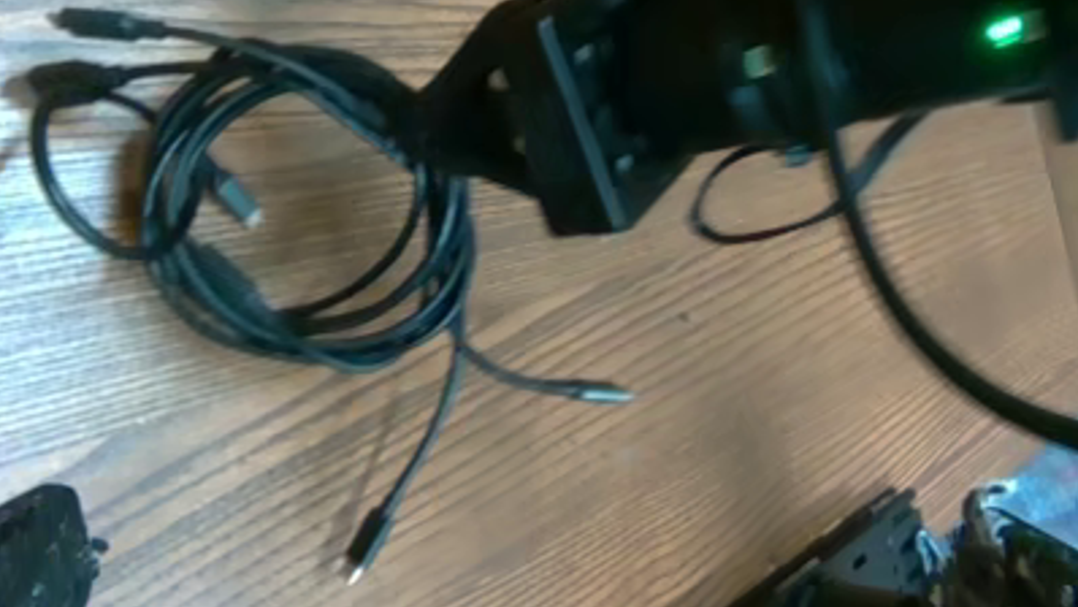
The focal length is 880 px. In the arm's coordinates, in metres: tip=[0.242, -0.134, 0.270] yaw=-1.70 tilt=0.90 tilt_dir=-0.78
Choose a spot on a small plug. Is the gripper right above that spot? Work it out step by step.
Small plug: at (377, 524)
Going straight down, the gripper lands at: (41, 448)
Offset right in the image ≈ 0.136 m
Offset up in the image ≈ -0.034 m
Image right, in the arm's axes = (cos(yaw), sin(yaw)) = (cos(-1.70), sin(-1.70)) = (-0.129, -0.992)
Image up, in the arm's axes = (-sin(yaw), cos(yaw)) = (0.992, -0.129)
Move = offset right × image right + offset up × image up = 0.136 × (-0.129, -0.992) + (-0.034) × (0.992, -0.129) = (-0.051, -0.131) m
Target = tip + move = (0.242, -0.134) + (-0.051, -0.131) = (0.191, -0.265) m
Distance to move = √((-0.051)² + (-0.131)²) = 0.141 m
Lined up (within 0.02 m)? 0.141 ≥ 0.02, so no
